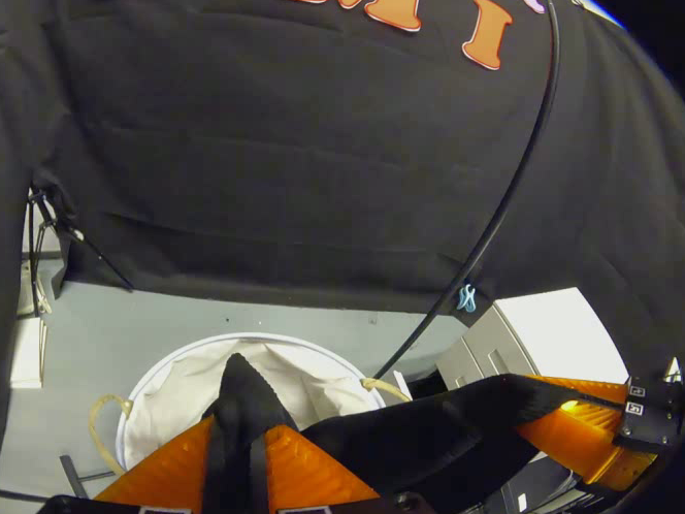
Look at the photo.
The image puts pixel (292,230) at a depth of 90.2 cm.
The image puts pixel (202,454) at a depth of 9.4 cm.
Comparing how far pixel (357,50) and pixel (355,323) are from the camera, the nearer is pixel (357,50).
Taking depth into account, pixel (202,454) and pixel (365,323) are 101.9 cm apart.
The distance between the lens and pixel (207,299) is 91.5 cm.
